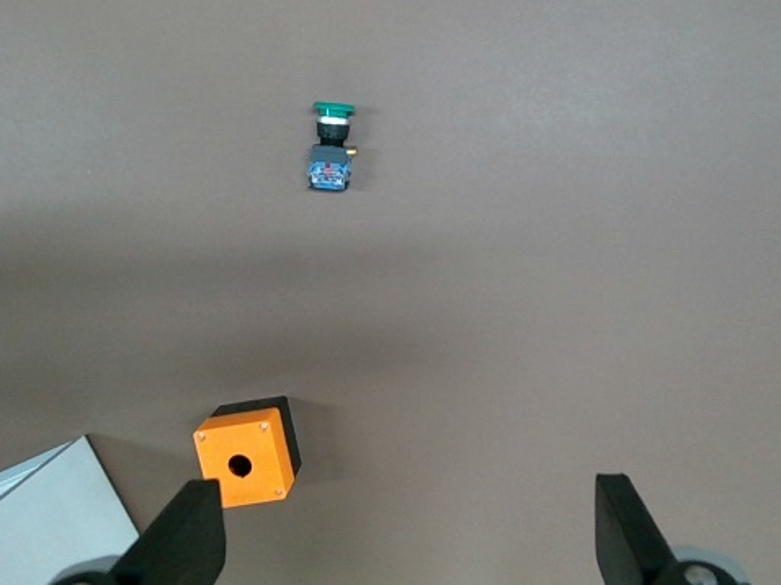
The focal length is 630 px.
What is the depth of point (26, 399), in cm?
63.2
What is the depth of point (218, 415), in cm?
61.8
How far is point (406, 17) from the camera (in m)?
0.575
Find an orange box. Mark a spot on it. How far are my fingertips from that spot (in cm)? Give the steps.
Where the fingertips would meet: pixel (409, 487), depth ~ 16.4 cm
Orange box: pixel (245, 443), depth ~ 57.6 cm
Forward = object depth - fingertip depth = 57.6 - 16.4 = 41.2 cm
Right of the fingertips ~ -17.7 cm
Down from the fingertips ~ 11.0 cm
Straight-line distance = sqrt(forward**2 + right**2 + down**2) = sqrt(41.2**2 + (-17.7)**2 + 11.0**2) = 46.2 cm
